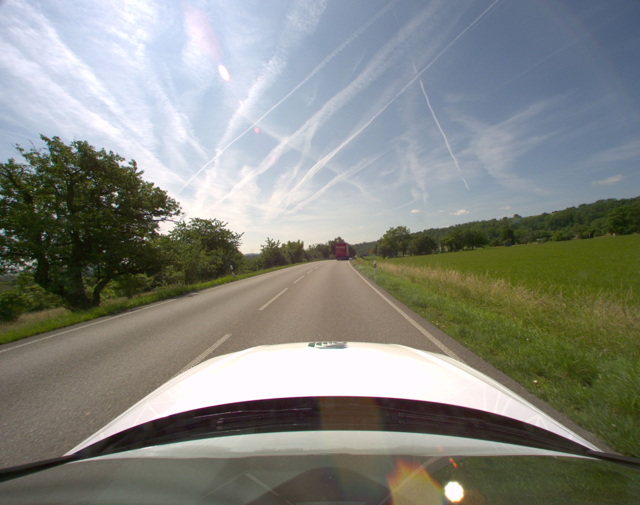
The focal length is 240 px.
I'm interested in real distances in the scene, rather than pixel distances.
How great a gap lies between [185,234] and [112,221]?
20.3m

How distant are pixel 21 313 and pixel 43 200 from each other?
25.4 metres

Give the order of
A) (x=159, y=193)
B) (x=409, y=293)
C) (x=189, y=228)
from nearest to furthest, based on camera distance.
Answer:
(x=409, y=293), (x=159, y=193), (x=189, y=228)

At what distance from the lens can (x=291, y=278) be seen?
15.2 m

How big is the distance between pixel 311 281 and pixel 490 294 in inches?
324

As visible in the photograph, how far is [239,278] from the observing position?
1594 cm

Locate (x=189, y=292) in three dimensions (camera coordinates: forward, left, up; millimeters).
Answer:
(10270, 5778, -1736)

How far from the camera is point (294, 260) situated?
48754 mm

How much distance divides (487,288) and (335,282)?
21.8 feet

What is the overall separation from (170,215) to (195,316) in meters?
8.22

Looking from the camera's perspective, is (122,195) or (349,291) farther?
(122,195)

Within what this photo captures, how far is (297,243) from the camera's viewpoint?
179ft

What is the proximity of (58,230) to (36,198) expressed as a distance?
3218 mm

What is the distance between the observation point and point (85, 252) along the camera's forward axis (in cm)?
1132

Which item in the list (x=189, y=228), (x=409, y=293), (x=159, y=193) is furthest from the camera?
(x=189, y=228)

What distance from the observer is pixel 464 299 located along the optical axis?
23.7ft

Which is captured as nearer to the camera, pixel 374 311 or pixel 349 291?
pixel 374 311

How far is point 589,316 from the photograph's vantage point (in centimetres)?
408

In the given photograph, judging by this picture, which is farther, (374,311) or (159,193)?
(159,193)

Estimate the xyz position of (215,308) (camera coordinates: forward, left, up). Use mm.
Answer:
(6729, 3064, -1596)

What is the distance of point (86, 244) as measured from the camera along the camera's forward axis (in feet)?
35.6

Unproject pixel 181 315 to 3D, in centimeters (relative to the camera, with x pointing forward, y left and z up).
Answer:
(612, 367, -163)

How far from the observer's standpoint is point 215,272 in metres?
26.8
